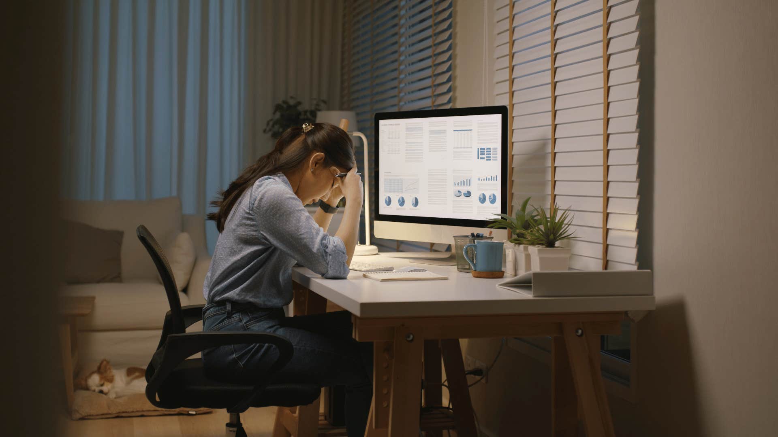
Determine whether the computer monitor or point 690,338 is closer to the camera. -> Point 690,338
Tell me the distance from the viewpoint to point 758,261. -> Approximately 2.60 m
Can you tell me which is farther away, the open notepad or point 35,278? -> The open notepad
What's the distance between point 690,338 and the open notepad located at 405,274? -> Approximately 0.81 m
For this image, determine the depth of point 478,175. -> Approximately 3.25 m
